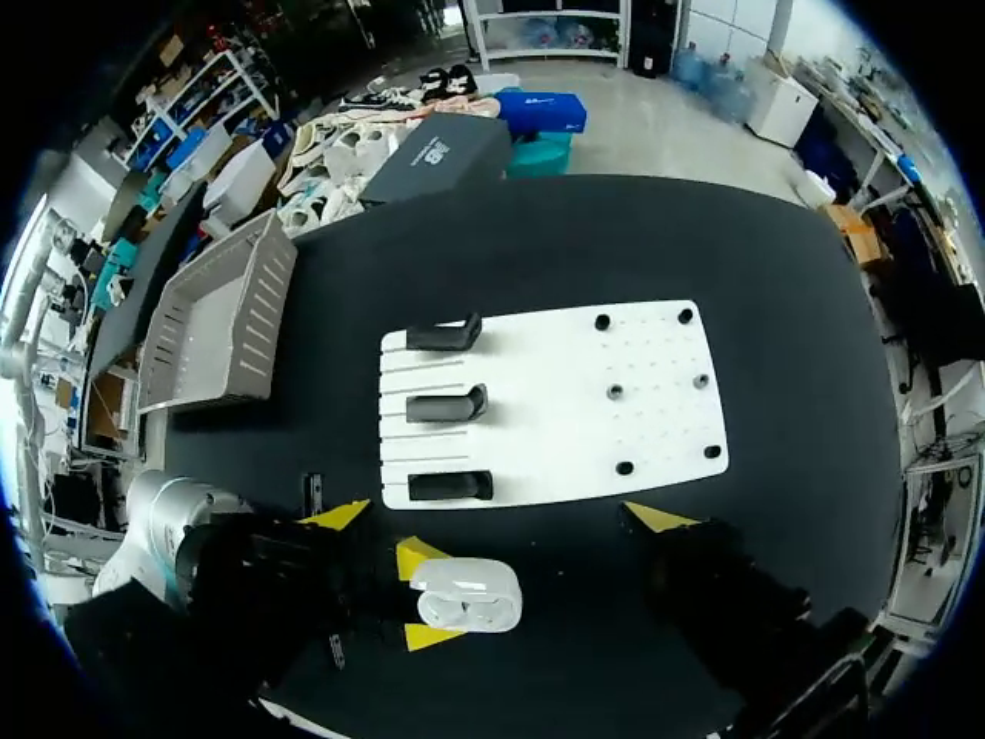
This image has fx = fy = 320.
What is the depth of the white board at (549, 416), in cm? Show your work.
Actual span ≈ 15.7 cm
Endpoints: (538, 313), (558, 500)
Apparent span = √((558 - 538)² + (500 - 313)²) = 188 px
Depth = focal length × actual span / apparent span = 320 × 15.7 / 188 = 26.7 cm
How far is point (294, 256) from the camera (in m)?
0.36
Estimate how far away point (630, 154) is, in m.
1.27
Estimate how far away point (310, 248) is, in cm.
36.1
